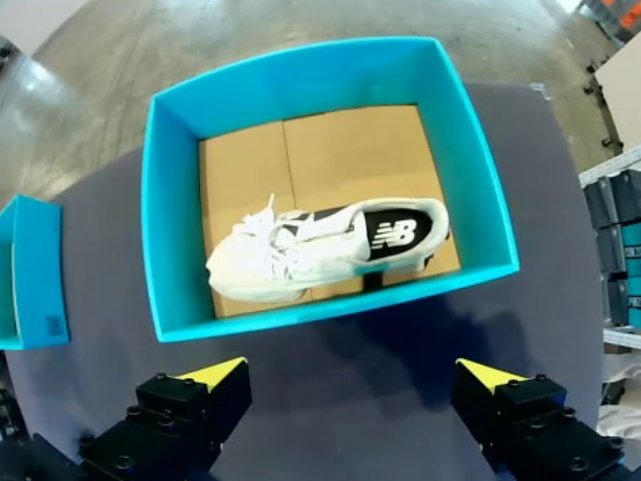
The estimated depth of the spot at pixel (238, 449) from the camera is 35 centimetres.
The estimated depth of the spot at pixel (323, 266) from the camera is 28 centimetres.
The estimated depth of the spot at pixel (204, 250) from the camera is 39 centimetres.
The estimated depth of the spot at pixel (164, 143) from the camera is 31 centimetres.
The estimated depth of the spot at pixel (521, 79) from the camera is 125 centimetres.
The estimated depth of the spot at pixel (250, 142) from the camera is 41 centimetres.
